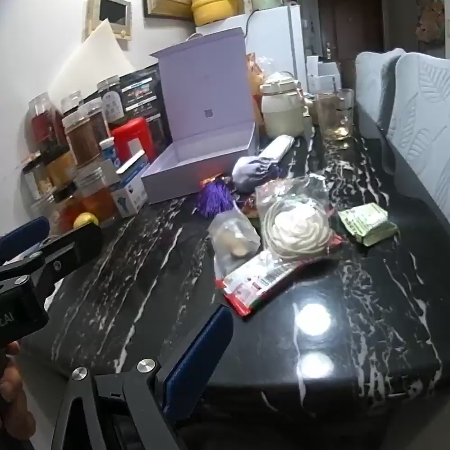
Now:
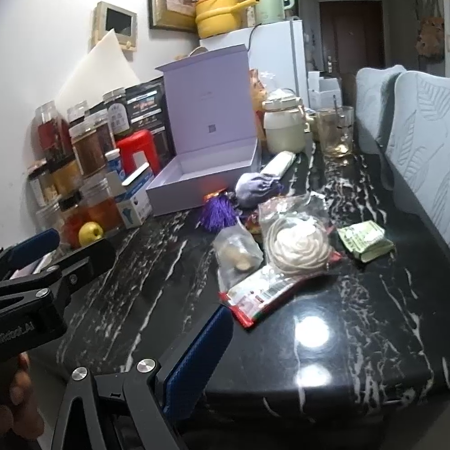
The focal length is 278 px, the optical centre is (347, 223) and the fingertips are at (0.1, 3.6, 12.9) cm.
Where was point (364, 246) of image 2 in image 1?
[366, 229]
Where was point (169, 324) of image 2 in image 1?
[165, 315]
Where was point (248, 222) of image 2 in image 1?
[245, 206]
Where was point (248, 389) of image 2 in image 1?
[245, 382]
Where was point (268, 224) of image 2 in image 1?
[266, 208]
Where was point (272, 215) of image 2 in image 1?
[269, 198]
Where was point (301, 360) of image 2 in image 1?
[301, 350]
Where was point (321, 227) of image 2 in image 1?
[321, 210]
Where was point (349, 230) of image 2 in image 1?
[350, 213]
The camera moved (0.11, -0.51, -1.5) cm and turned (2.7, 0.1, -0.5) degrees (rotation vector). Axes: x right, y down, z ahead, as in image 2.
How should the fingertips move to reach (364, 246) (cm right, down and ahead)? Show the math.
In image 1: (366, 229)
Lens distortion: small
Corrected for the turn = (366, 229) rotated by (-2.7, -0.1, 0.5) degrees = (365, 242)
Disparity in y = 242 − 246 = -4 px, too small to triangulate
Estimated depth ≈ 32.2 cm
Right of the camera = (x − centre x) × depth / focal length = (364 − 347) × 32.2 / 278 = 2.0 cm
Down from the camera = (y − centre y) × depth / focal length = (246 − 223) × 32.2 / 278 = 2.7 cm
Offset = (right, down, depth) − fingertips = (2.0, 2.7, 32.2) − (0.1, 3.6, 12.9) = (1.9, -0.9, 19.3) cm
Is that point where the fingertips would close? no
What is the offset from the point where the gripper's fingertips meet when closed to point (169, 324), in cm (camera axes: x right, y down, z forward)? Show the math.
In image 1: (165, 315)
Lens distortion: too large to triangulate
Estimated depth ≈ 24.3 cm
Right of the camera ≈ -19.4 cm
Down from the camera ≈ 11.0 cm
Offset = (right, down, depth) − fingertips = (-19.4, 11.0, 24.3) − (0.1, 3.6, 12.9) = (-19.5, 7.4, 11.4) cm
Is that point where the fingertips would close? no
